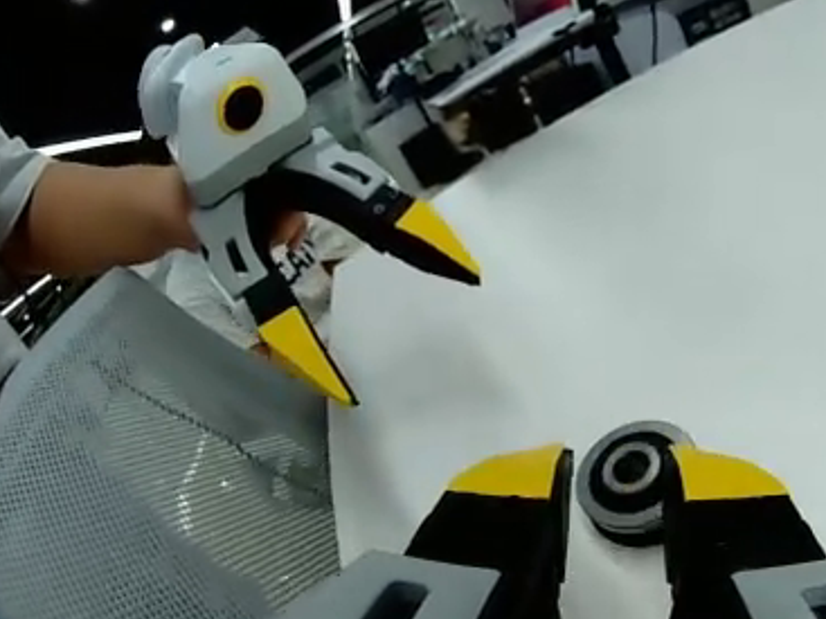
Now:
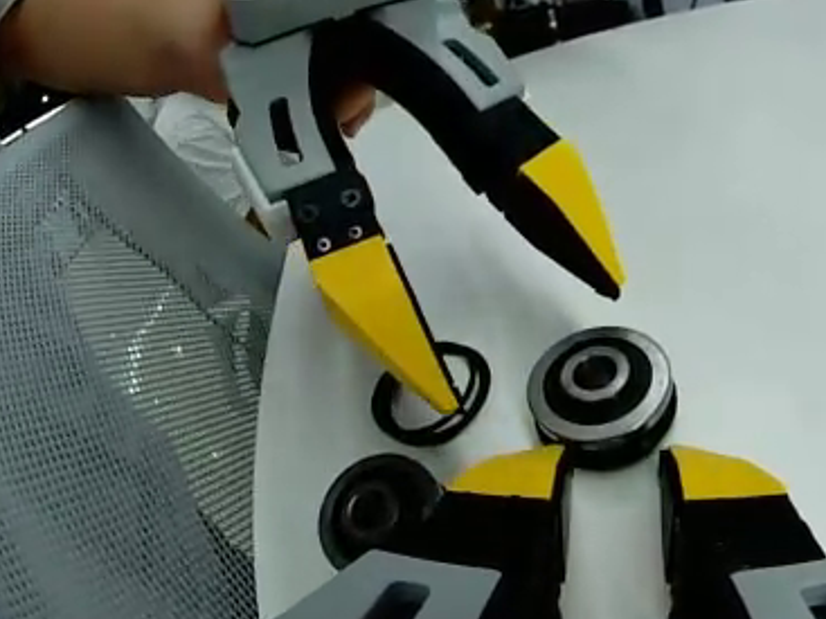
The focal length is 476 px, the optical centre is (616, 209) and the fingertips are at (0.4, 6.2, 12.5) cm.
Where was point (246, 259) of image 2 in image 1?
[280, 401]
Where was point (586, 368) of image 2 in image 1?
[623, 464]
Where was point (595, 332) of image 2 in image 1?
[627, 428]
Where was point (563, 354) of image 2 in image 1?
[602, 453]
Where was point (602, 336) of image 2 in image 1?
[633, 432]
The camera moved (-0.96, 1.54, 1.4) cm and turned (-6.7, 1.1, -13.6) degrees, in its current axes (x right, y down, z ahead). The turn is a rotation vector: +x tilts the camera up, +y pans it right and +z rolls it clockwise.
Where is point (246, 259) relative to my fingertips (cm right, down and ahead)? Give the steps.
Match in image 1: (280, 401)
Lens distortion: too large to triangulate
Depth by eye ≈ 23.4 cm
Right of the camera ≈ -23.4 cm
Down from the camera ≈ 3.2 cm
From the fingertips = (right, down, depth) - fingertips = (-23.4, 3.2, 23.4) - (0.4, 6.2, 12.5) = (-23.8, -3.0, 10.9) cm
Between the fingers? no
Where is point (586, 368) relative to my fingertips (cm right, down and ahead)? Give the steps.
Match in image 1: (623, 464)
Lens distortion: too large to triangulate
Depth by eye ≈ 13.1 cm
Right of the camera = (x - centre x) * depth / focal length = (586 - 616) * 13.1 / 476 = -0.8 cm
Down from the camera = (y - centre y) * depth / focal length = (368 - 209) * 13.1 / 476 = 4.4 cm
From the fingertips = (right, down, depth) - fingertips = (-0.8, 4.4, 13.1) - (0.4, 6.2, 12.5) = (-1.2, -1.8, 0.6) cm
Between the fingers? maybe
